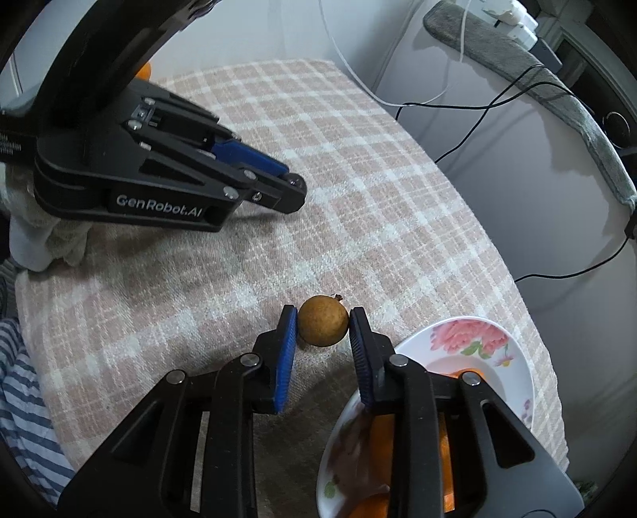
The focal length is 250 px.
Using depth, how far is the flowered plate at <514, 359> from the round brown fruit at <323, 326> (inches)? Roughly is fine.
about 6 inches
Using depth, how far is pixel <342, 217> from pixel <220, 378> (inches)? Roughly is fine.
about 5 inches
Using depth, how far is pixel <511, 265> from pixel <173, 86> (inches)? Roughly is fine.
about 22 inches
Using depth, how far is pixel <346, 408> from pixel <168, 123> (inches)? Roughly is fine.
about 7 inches
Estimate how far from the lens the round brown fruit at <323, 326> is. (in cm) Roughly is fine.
about 11 centimeters
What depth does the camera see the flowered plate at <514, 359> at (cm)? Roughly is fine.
about 13 centimeters
